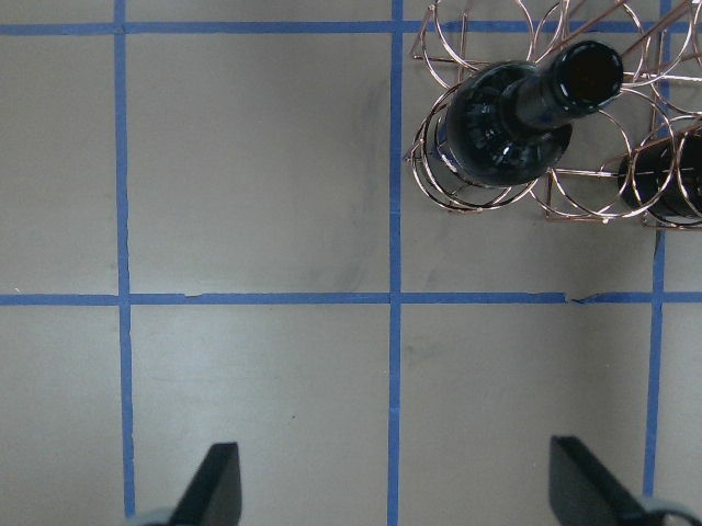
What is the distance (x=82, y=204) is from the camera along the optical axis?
45.1 centimetres

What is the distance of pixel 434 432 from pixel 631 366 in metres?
0.19

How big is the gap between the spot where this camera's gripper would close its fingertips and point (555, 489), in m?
0.05

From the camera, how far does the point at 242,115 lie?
44.6cm

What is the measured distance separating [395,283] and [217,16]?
0.28 metres

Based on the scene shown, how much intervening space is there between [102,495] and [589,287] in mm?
488

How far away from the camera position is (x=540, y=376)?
0.46 meters

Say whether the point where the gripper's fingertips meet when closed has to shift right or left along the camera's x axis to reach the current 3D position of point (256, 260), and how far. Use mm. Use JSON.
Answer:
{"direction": "left", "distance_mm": 102}

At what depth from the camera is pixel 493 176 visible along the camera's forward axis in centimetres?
29.4

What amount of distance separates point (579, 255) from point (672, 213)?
8.6cm

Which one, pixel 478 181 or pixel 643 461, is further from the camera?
pixel 643 461

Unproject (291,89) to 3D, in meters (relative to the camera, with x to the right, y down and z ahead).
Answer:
(-0.058, -0.150, 0.444)

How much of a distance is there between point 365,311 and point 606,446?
10.06 inches

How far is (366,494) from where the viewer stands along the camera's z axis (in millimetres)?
470

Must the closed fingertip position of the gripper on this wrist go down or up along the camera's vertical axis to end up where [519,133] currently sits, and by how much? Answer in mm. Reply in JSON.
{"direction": "up", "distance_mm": 126}

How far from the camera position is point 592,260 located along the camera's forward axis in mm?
455

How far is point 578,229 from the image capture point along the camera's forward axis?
0.45 meters

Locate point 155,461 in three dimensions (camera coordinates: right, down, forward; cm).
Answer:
(-18.7, 18.7, 46.8)

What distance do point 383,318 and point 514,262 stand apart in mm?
129

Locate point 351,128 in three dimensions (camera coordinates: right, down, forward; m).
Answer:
(-0.005, -0.116, 0.447)

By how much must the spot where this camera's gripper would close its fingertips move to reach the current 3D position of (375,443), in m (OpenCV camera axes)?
(0.006, 0.109, 0.307)

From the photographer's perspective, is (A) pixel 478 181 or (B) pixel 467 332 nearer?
(A) pixel 478 181

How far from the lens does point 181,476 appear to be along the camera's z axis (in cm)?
46.9

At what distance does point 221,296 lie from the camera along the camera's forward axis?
0.46 metres
